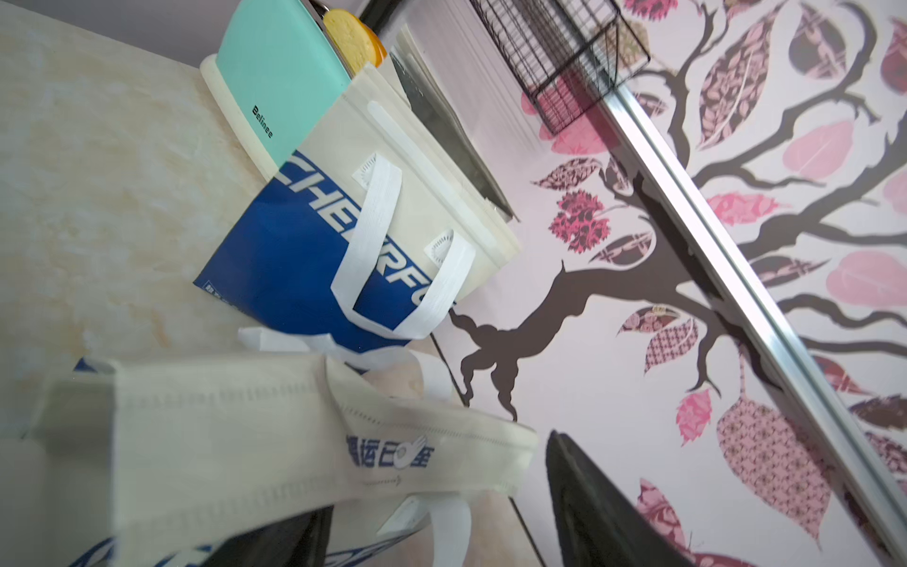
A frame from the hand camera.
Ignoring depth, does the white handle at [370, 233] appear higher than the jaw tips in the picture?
Yes.
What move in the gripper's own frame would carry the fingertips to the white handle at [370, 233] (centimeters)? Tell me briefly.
Estimate: 5.8 centimeters left, 0.3 centimeters up and 17.2 centimeters forward.
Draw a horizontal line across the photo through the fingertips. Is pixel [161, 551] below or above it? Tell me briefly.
Pixel [161, 551] appears below the fingertips in the photo.
